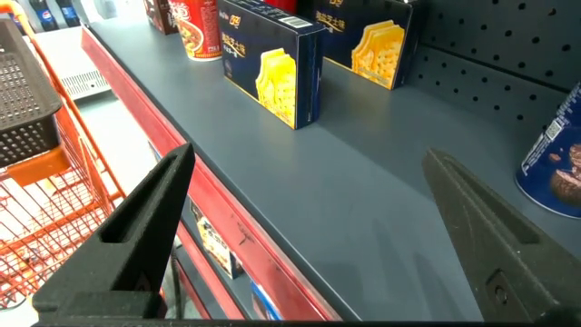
How far from the camera would you say the shelf at (364, 259) is?
A. 144 mm
B. 239 mm
B
Please report the distance between the lens and point (329, 46).
A. 818 mm
B. 477 mm
C. 278 mm
D. 162 mm
B
Find the depth of point (525, 244).
A. 75 mm
B. 36 mm
A
